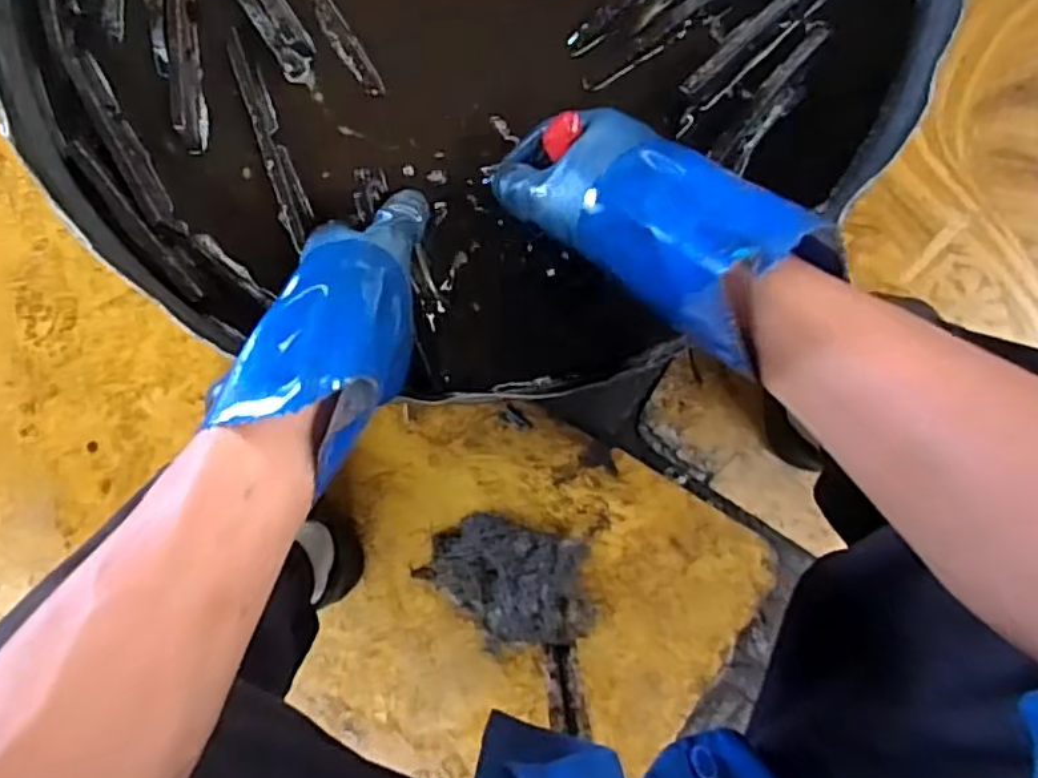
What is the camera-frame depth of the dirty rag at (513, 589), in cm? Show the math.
Edges: (414, 575), (583, 575)
Physical size across the view ≈ 18.1 cm
Size in pixels = 583 − 414 = 169 px
Focal length ≈ 760 px
Distance from the camera = focal length × physical size ÷ size in pixels = 760 × 18.1 ÷ 169 = 81.4 cm
